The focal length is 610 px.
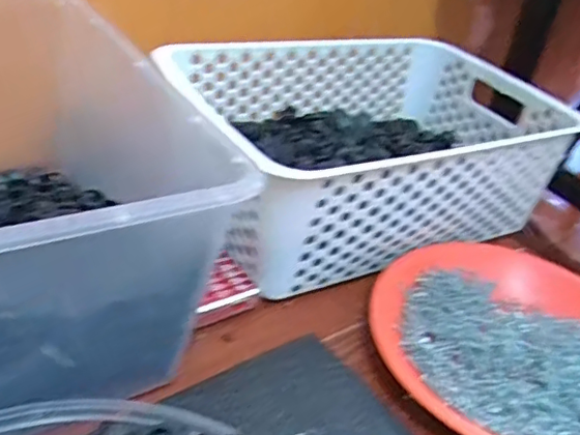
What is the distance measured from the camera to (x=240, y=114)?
1.759 ft

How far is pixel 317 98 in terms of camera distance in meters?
0.57

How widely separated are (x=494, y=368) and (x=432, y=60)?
333mm

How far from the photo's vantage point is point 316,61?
0.55 meters

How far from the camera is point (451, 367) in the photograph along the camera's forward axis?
382 millimetres

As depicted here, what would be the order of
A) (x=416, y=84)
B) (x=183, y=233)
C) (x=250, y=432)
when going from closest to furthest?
(x=183, y=233)
(x=250, y=432)
(x=416, y=84)

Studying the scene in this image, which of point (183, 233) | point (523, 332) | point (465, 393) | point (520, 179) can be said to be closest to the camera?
point (183, 233)

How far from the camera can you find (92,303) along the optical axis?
0.921ft

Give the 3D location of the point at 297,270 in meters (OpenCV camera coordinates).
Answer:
(0.005, 0.035, 0.409)

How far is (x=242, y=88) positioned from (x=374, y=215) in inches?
7.42

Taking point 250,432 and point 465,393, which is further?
point 465,393

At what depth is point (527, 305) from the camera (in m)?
0.45

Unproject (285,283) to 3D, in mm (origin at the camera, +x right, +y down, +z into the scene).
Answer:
(-3, 45, 417)

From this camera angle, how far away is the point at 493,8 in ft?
2.36

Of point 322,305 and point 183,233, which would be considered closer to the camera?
point 183,233

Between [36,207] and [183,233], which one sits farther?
[36,207]

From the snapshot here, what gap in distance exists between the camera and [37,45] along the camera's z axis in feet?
1.57

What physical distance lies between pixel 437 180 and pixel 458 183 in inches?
1.08

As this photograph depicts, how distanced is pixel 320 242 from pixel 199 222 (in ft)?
0.41

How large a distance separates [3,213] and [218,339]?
0.17 meters

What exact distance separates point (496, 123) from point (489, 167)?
0.448 feet

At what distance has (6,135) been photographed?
503 millimetres

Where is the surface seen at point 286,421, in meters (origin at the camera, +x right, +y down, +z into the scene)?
(-0.002, 0.111, 0.337)
